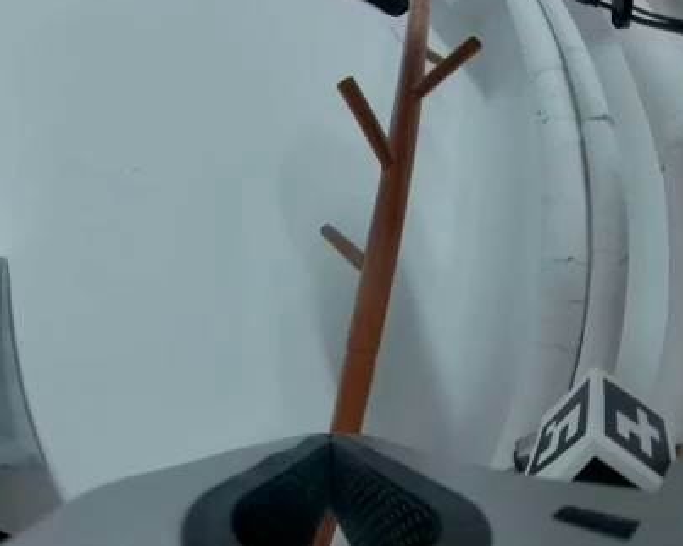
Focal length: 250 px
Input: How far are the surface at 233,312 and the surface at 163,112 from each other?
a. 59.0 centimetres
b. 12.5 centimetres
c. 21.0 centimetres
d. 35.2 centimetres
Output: d
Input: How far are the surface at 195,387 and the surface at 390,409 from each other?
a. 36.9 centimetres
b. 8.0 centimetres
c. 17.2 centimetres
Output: a
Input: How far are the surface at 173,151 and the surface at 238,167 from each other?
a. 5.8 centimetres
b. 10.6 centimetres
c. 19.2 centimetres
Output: b
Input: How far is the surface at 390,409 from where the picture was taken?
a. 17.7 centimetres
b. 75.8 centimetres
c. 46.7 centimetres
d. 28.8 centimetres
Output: c
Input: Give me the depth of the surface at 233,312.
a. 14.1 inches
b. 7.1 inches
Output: a
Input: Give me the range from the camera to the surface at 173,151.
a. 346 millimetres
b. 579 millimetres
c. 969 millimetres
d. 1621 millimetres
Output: a
